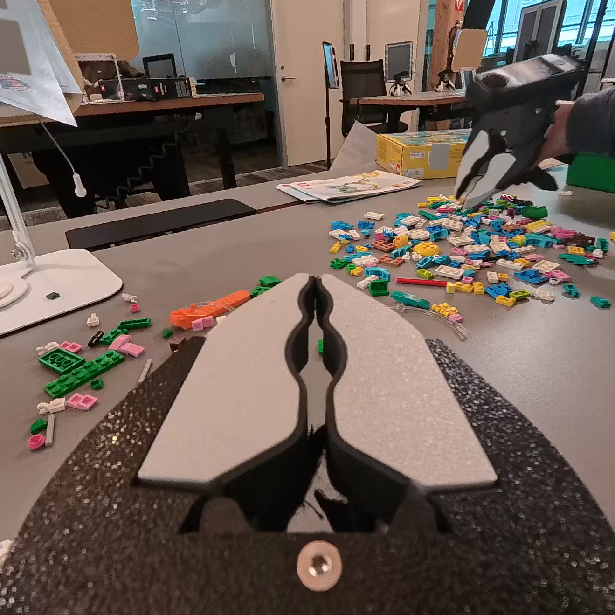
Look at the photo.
**Is point (67, 174) nearer the camera than point (111, 343) is? (yes/no)**
No.

**Which is closer to where the photo was taken from, point (572, 492) or point (369, 195)?**
Pretty sure it's point (572, 492).

**Measure the straight-line distance from point (572, 492) to point (111, 343).**
Close to 29.5 cm.

**Which one is closer to the lens, point (588, 382) or point (475, 204), in this image?**
Point (588, 382) is nearer the lens.

**what's the real distance point (369, 195) to point (475, 204)**
Roughly 16.7 cm in a straight line.

**How far from point (56, 170) is point (67, 174)?**
Around 9.1 cm.

**How much distance separates the camera from point (56, 170)?**
Maybe 166.1 cm.

